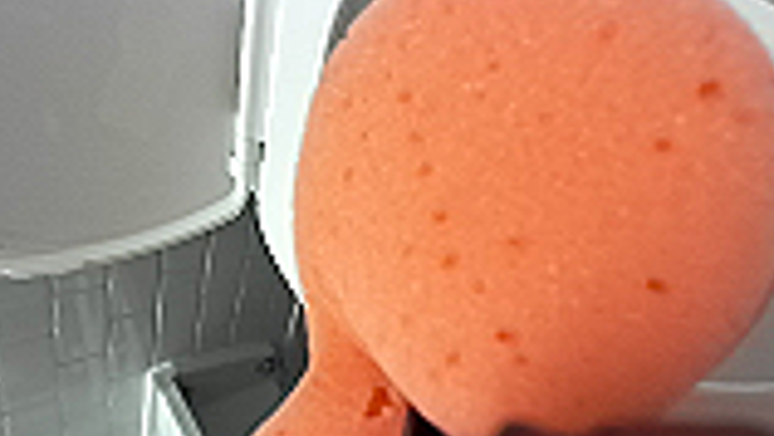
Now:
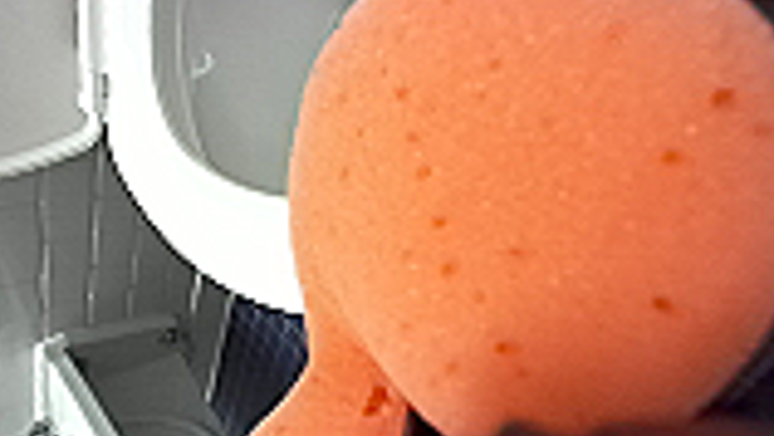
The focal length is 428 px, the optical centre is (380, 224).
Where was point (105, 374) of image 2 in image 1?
[206, 402]
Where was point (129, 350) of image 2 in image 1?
[229, 377]
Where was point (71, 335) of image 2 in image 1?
[178, 364]
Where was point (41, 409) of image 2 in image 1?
[147, 434]
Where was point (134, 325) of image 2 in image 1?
[235, 353]
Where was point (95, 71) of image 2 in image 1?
[251, 139]
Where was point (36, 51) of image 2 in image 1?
[195, 117]
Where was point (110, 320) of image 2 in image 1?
[214, 348]
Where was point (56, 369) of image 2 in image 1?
[164, 398]
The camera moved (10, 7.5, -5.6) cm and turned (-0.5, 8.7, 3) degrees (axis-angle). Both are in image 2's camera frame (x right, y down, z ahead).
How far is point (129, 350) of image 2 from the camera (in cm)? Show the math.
Same point in image 1: (229, 377)
Lens distortion: small
With the camera's turn undone = (229, 377) rotated by (0.5, -8.7, -3) degrees = (161, 393)
Shift in y = 393 - 350 = 43 px
Pixels from centre = 393 - 224 = 169 px
Depth = (focal length * move down - pixels from centre * move ahead) / shift = (428 * 7.5 - 169 * (-5.6)) / 43 = (3210 - (-946.4)) / 43 = 4156.4 / 43 = 96.7 cm
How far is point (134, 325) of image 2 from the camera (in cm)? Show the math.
Same point in image 1: (235, 353)
Lens distortion: small
With the camera's turn undone = (235, 353) rotated by (0.5, -8.7, -3) degrees = (166, 367)
Shift in y = 367 - 325 = 42 px
Pixels from centre = 367 - 224 = 143 px
Depth = (focal length * move down - pixels from centre * move ahead) / shift = (428 * 7.5 - 143 * (-5.6)) / 42 = (3210 - (-800.8)) / 42 = 4010.8 / 42 = 95.5 cm
